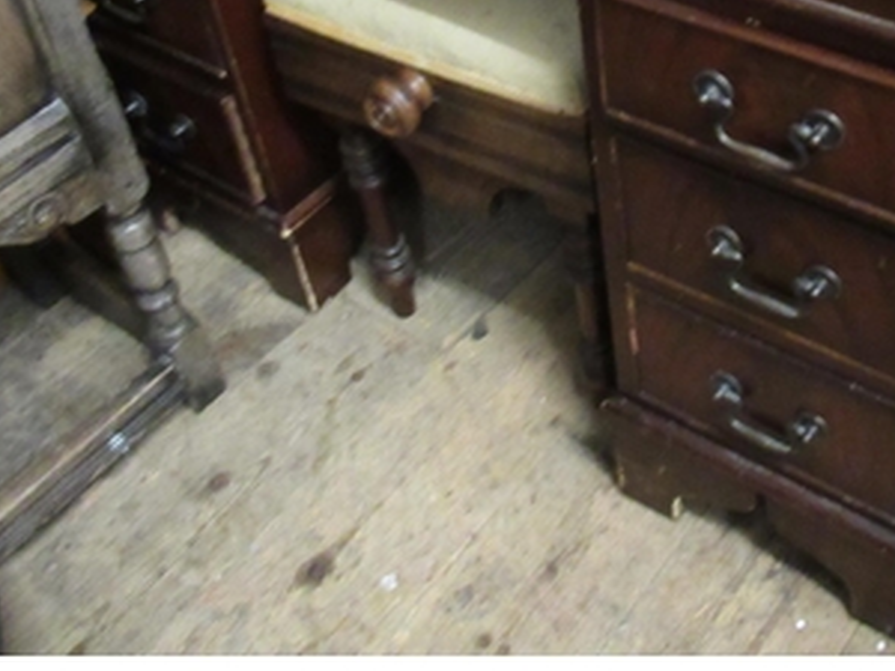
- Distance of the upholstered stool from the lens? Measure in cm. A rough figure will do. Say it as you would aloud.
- Two hundred fourteen centimetres.
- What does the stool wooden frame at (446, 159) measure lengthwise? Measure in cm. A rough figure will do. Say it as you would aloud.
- Forty-six centimetres.
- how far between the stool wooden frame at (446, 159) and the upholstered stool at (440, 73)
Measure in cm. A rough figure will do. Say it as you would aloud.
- Sixteen centimetres.
